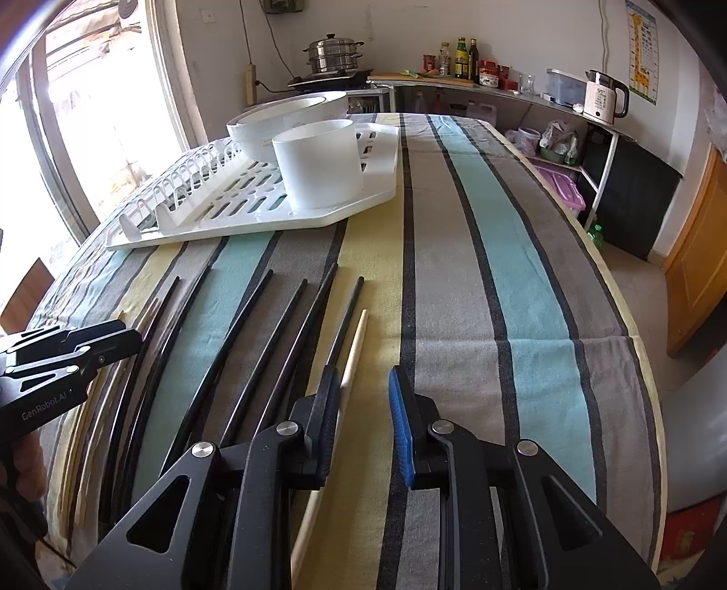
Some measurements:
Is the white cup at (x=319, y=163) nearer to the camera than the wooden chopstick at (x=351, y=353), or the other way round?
The wooden chopstick is in front.
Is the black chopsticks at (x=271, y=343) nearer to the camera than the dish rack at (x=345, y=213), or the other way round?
The black chopsticks is in front.
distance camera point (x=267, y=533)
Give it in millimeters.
Roughly 39 mm.
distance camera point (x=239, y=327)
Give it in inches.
Point (x=239, y=327) sits about 6.0 in away.
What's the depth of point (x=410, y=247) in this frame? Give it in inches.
Roughly 7.4 in.
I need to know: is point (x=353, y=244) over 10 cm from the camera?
yes
